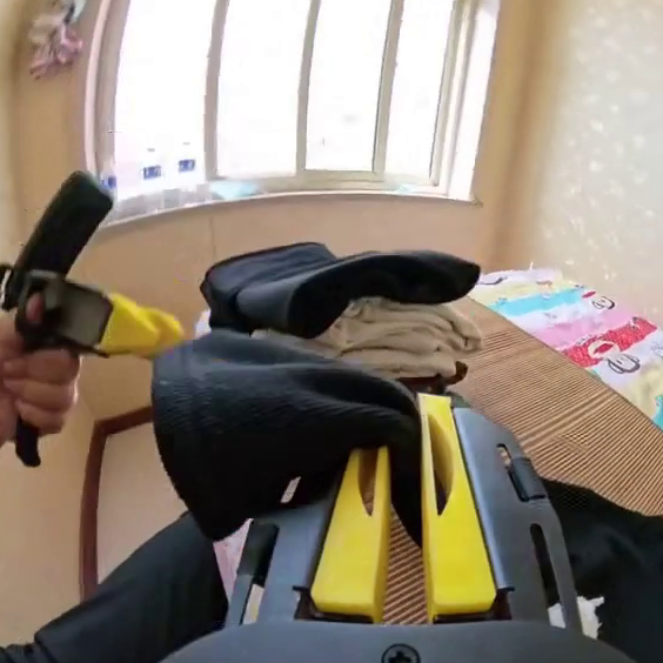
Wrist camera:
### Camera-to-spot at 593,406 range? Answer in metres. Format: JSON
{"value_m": 0.60}

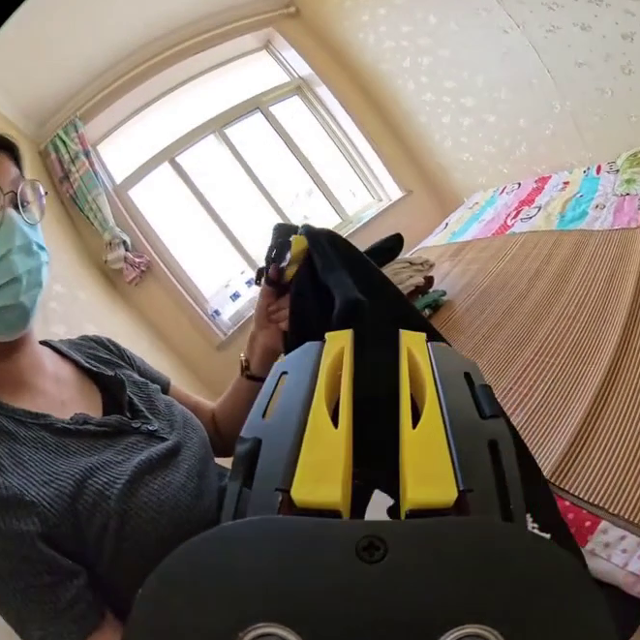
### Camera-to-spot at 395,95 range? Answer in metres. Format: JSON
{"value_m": 1.71}

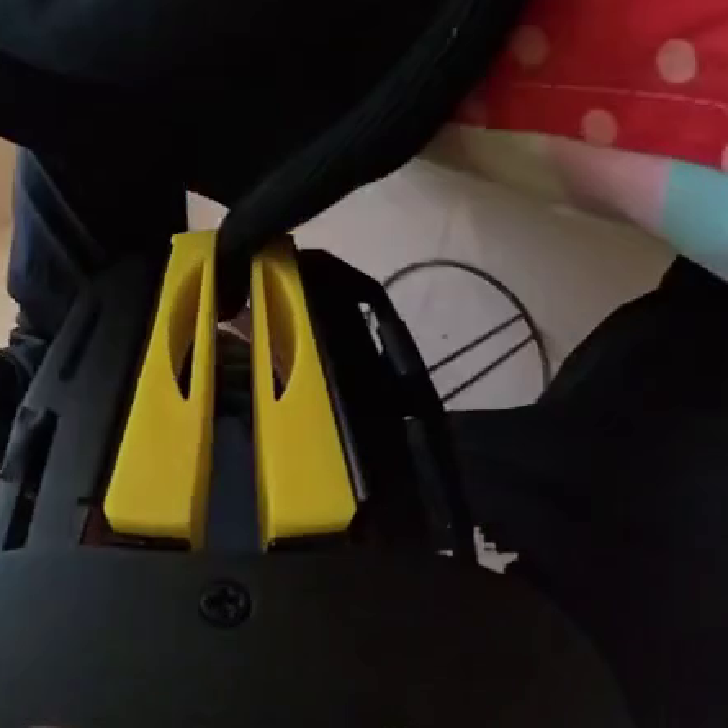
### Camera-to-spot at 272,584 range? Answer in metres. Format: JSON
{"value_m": 0.05}

